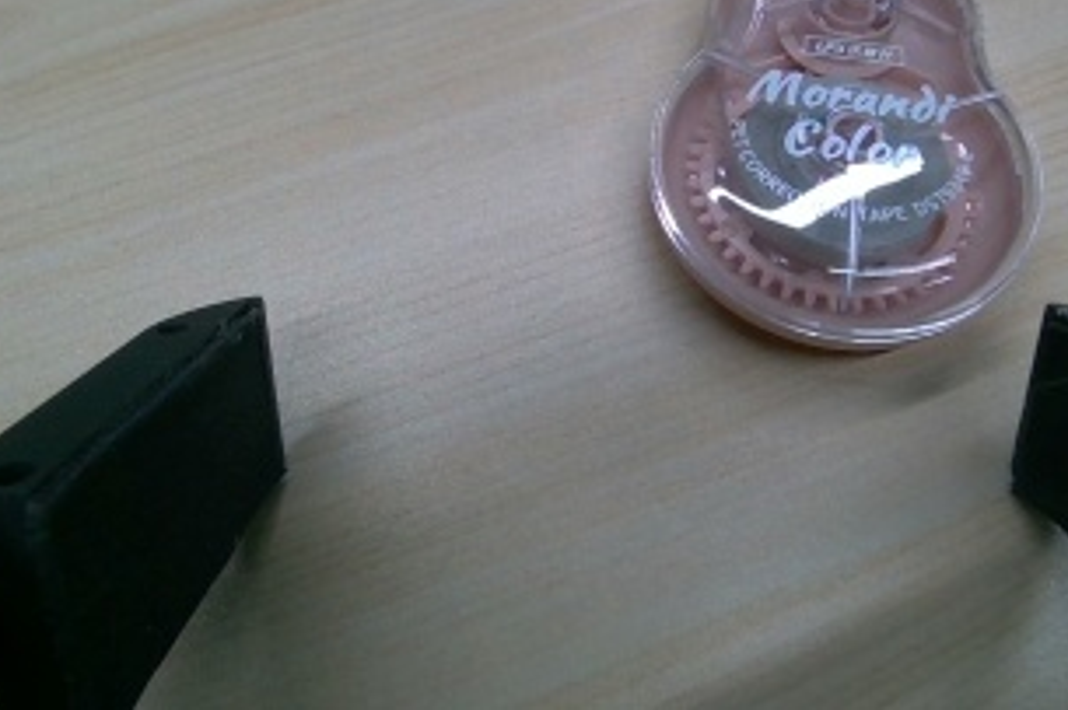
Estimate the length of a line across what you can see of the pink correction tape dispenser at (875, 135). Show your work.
Physical span ≈ 5.1 cm
Endpoints: (706, 51), (1035, 215)
Span in the image = √((1035 - 706)² + (215 - 51)²) = 368 px
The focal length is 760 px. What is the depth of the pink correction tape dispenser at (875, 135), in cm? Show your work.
Depth = focal length · physical span / span in the image = 760 · 5.1 / 368 = 10.5 cm
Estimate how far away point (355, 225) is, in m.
0.113
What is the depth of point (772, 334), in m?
0.104
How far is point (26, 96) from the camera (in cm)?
12.6
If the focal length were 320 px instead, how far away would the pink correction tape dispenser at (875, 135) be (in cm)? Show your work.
Depth = focal length · physical span / span in the image = 320 · 5.1 / 368 = 4.4 cm
